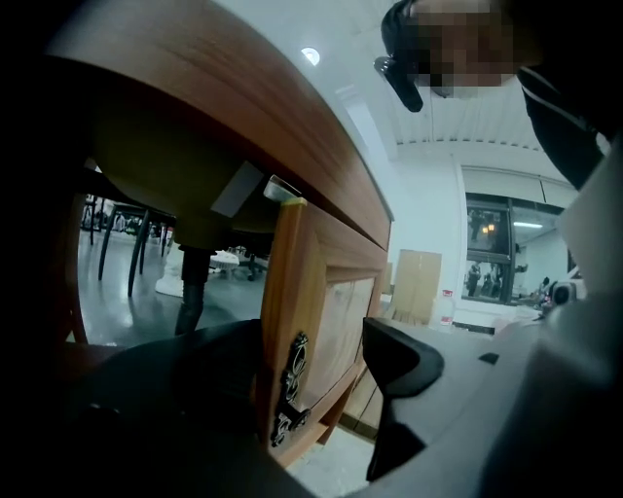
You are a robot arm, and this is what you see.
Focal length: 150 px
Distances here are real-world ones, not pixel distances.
The Euclidean distance from pixel x=412, y=262 to pixel x=385, y=300 measures 674 millimetres.
Seen from the camera, pixel x=278, y=123 lies at a depth of 62 millimetres.
Seen from the camera, pixel x=385, y=300 lies at a depth of 1949 millimetres.
The Euclidean distance from pixel x=342, y=375 to pixel x=311, y=146 measures 322 millimetres.
The Euclidean distance from pixel x=278, y=123 to pixel x=287, y=231 measures 60 millimetres.
Seen from the camera, pixel x=287, y=231 lies at a depth of 82 millimetres.
The z-distance from the camera to pixel x=392, y=233 is 2103 millimetres.
